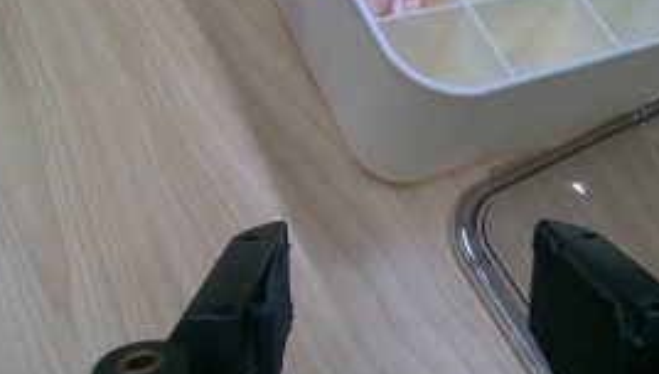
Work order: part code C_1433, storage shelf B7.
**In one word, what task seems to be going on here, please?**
Grasping

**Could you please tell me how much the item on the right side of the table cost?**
Sorry, the photo can't show that.

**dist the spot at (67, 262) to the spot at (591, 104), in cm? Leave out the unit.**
23.1

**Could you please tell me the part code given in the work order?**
It is C_1433.

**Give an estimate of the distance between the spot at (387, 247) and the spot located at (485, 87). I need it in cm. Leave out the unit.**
8.3

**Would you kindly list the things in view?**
A white divided container with something pink inside, a clear smoky lid or tray, a wood-grain surface and two black gripper fingers are in view.

